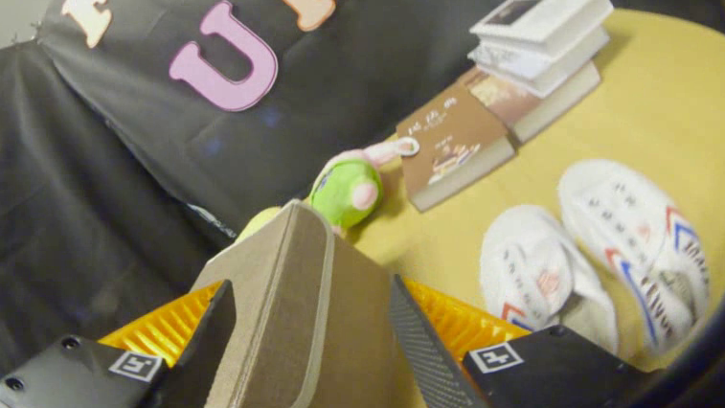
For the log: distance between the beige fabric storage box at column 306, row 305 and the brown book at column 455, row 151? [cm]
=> I'd say 32 centimetres.
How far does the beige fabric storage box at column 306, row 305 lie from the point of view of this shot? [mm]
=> Around 231 millimetres.
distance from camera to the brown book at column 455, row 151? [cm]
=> The brown book at column 455, row 151 sits about 43 centimetres away.
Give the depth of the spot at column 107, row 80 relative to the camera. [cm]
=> That's 77 centimetres.
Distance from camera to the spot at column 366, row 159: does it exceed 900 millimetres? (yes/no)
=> no
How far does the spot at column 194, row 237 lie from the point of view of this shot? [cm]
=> Its depth is about 97 centimetres.
